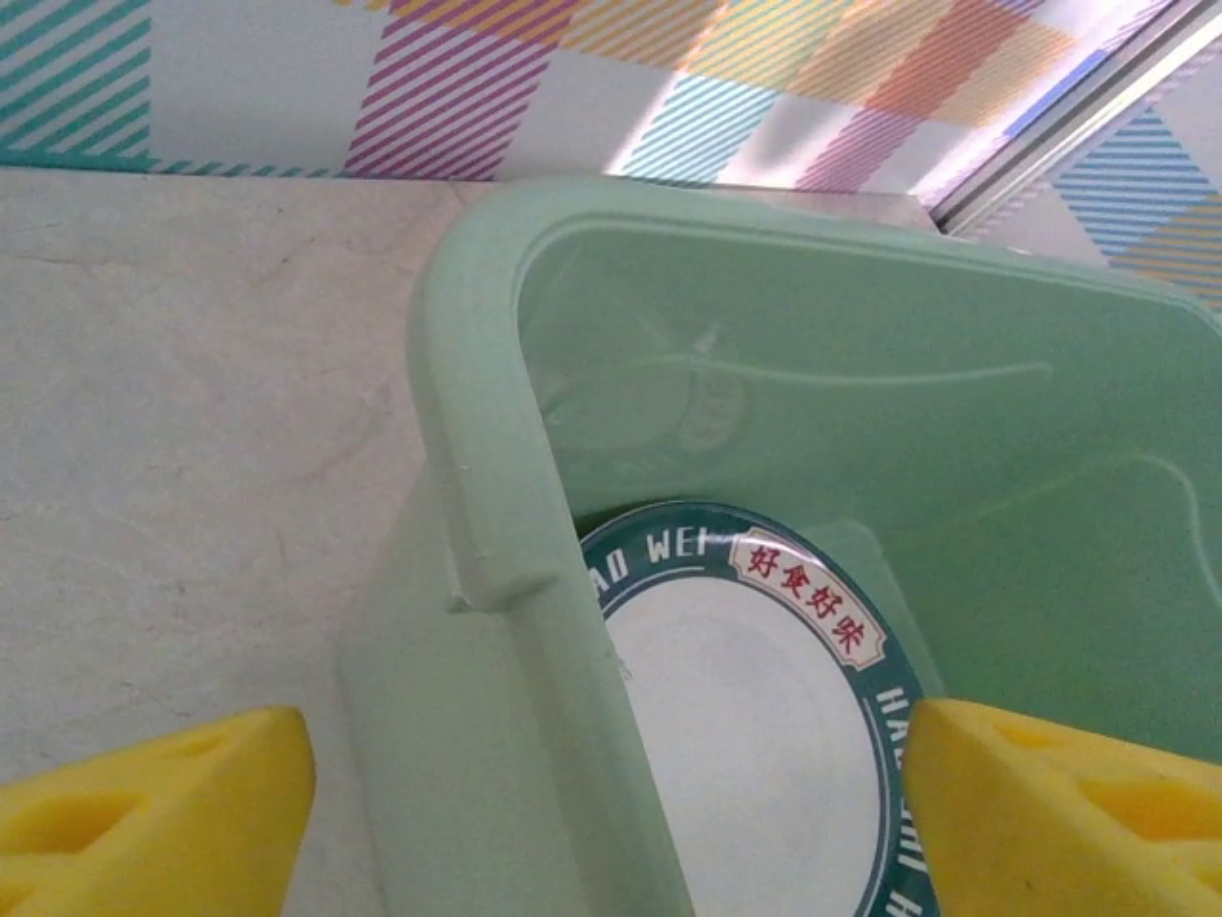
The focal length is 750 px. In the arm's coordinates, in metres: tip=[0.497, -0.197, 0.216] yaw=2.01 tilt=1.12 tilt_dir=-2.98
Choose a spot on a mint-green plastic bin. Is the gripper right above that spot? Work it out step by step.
Mint-green plastic bin: at (990, 421)
Where the gripper would land: (606, 744)
Error right in the image ≈ 0.236 m
Error up in the image ≈ 0.178 m
Image right, in the arm's axes = (cos(yaw), sin(yaw)) = (cos(2.01), sin(2.01)) = (-0.425, 0.905)
Image up, in the arm's axes = (-sin(yaw), cos(yaw)) = (-0.905, -0.425)
Move = error right × image right + error up × image up = 0.236 × (-0.425, 0.905) + 0.178 × (-0.905, -0.425) = (-0.261, 0.138) m
Target = tip + move = (0.497, -0.197) + (-0.261, 0.138) = (0.236, -0.059) m
Distance to move = √((-0.261)² + 0.138²) = 0.295 m
Lined up (within 0.02 m)? 0.295 ≥ 0.02, so no
